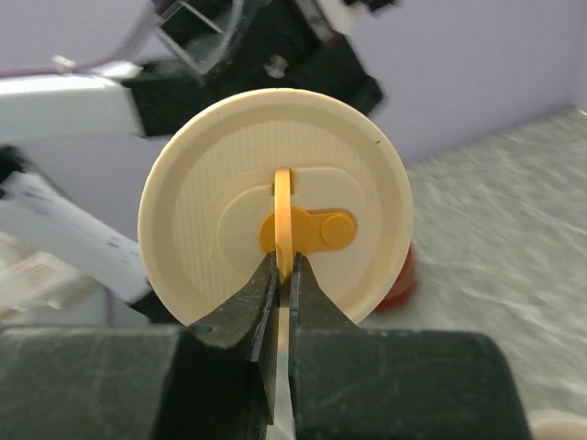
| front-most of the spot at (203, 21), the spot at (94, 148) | the spot at (203, 21) |
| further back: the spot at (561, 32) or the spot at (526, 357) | the spot at (561, 32) |
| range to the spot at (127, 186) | 742 millimetres |
